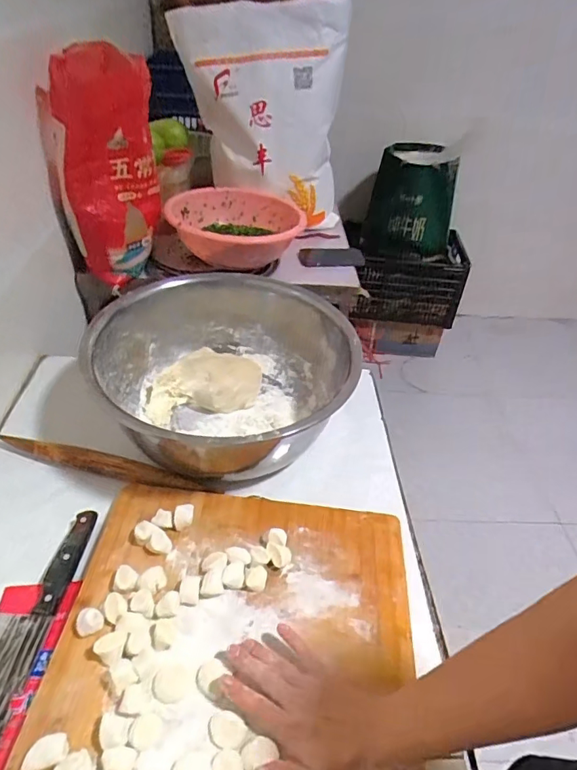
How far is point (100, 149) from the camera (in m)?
0.889
